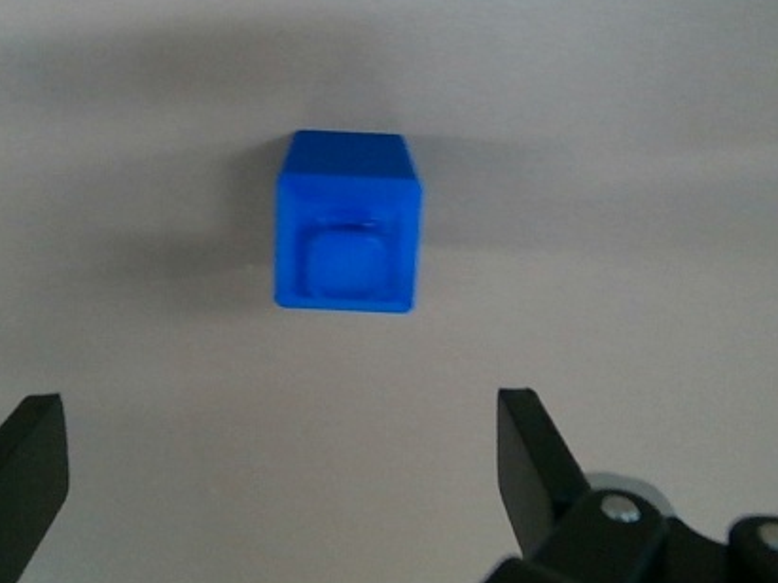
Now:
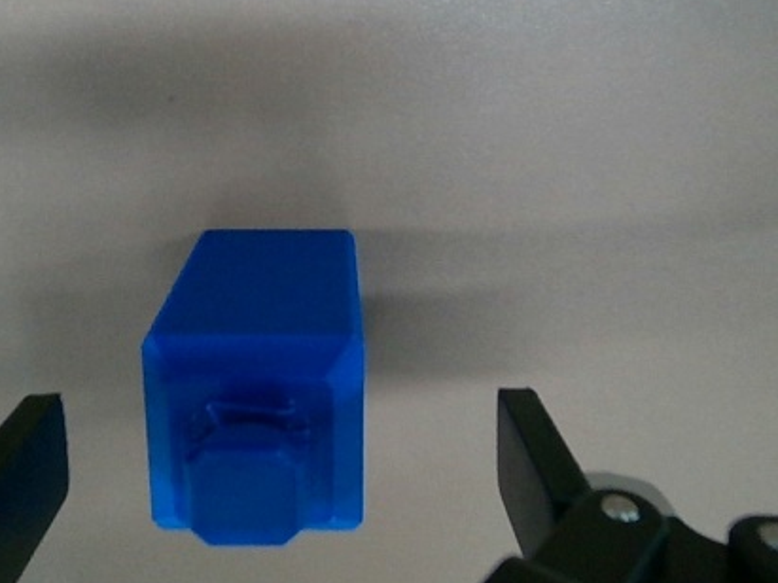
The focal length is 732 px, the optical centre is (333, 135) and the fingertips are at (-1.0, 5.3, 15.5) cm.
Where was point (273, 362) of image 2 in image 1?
[362, 193]
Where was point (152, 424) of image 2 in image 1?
[281, 230]
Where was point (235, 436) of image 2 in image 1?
[339, 234]
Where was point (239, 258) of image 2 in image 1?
[329, 140]
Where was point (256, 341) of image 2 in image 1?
[351, 181]
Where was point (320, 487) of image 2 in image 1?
[388, 279]
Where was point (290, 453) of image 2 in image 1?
[379, 239]
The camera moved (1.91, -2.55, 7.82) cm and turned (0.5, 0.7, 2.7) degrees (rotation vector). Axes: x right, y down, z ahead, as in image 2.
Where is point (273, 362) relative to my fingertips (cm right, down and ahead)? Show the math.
In image 1: (362, 193)
Lens distortion: small
With the camera's turn undone = (362, 193) rotated by (-0.5, -0.7, -2.7) degrees = (356, 198)
Parallax in y = 198 - 362 = -164 px
Pixels from centre = 198 - 135 = 63 px
Depth = (focal length * move down - pixels from centre * move ahead) / parallax = (732 * (-2.55) - 63 * 7.82) / (-164) = (-1866.6 - 492.66) / (-164) = -2359.26 / (-164) = 14.4 cm
Right of the camera = (x - centre x) * depth / focal length = (273 - 333) * 14.4 / 732 = -1.2 cm
Down from the camera = (y - centre y) * depth / focal length = (362 - 135) * 14.4 / 732 = 4.5 cm
Offset = (right, down, depth) - fingertips = (-1.2, 4.5, 14.4) - (-1.0, 5.3, 15.5) = (-0.2, -0.8, -1.1) cm
Between the fingers? yes
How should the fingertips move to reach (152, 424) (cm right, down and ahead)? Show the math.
In image 1: (281, 230)
Lens distortion: small
With the camera's turn undone = (281, 230) rotated by (-0.5, -0.7, -2.7) degrees = (277, 239)
Parallax in y = 239 - 424 = -185 px
Pixels from centre = 239 - 135 = 104 px
Depth = (focal length * move down - pixels from centre * move ahead) / parallax = (732 * (-2.55) - 104 * 7.82) / (-185) = (-1866.6 - 813.28) / (-185) = -2679.88 / (-185) = 14.5 cm
Right of the camera = (x - centre x) * depth / focal length = (152 - 333) * 14.5 / 732 = -3.6 cm
Down from the camera = (y - centre y) * depth / focal length = (424 - 135) * 14.5 / 732 = 5.7 cm
Offset = (right, down, depth) - fingertips = (-3.6, 5.7, 14.5) - (-1.0, 5.3, 15.5) = (-2.6, 0.4, -1.0) cm
Between the fingers? maybe
